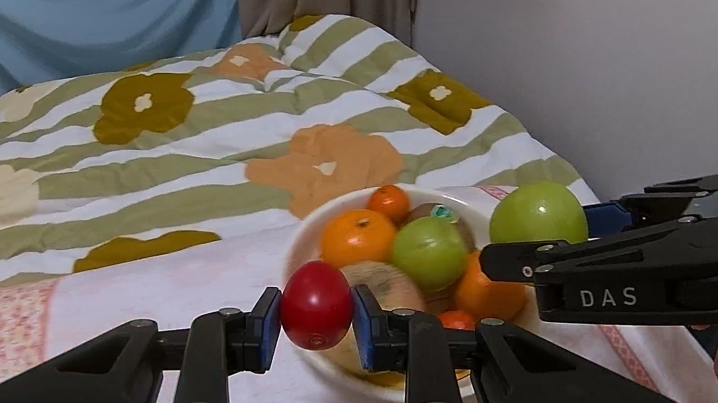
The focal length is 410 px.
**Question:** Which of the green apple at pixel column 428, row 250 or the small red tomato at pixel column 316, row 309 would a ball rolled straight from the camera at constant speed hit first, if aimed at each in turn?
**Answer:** the small red tomato

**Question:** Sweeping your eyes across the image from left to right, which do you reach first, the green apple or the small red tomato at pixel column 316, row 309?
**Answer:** the small red tomato

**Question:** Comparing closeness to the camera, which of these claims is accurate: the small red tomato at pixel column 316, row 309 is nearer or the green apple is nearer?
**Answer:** the small red tomato is nearer

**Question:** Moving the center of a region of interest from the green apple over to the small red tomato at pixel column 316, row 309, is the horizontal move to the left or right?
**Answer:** left

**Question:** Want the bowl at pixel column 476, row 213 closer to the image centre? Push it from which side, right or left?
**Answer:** right

